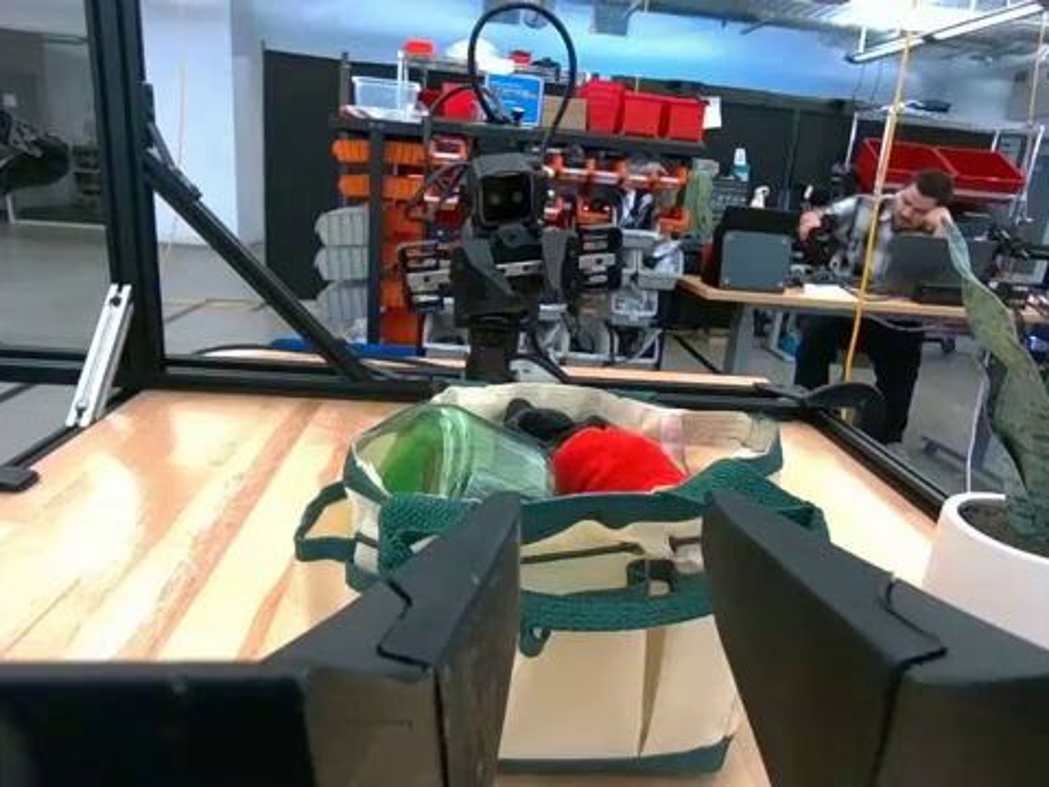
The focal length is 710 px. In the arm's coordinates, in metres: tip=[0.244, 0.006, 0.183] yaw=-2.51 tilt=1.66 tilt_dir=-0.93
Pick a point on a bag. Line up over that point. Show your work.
Bag: at (621, 691)
Going straight down, the gripper lands: below the picture
Gap right in the picture ≈ 0.029 m
Gap up in the picture ≈ 0.138 m
Picture right, in the arm's axes = (cos(yaw), sin(yaw)) = (cos(-2.51), sin(-2.51)) = (-0.807, -0.590)
Picture up, in the arm's axes = (-sin(yaw), cos(yaw)) = (0.590, -0.807)
Move = gap right × picture right + gap up × picture up = 0.029 × (-0.807, -0.590) + 0.138 × (0.590, -0.807) = (0.058, -0.128) m
Goal = tip + move = (0.244, 0.006) + (0.058, -0.128) = (0.302, -0.122) m
Distance to move = √(0.058² + (-0.128)²) = 0.141 m
Lined up already (within 0.02 m)? 0.141 ≥ 0.02, so no
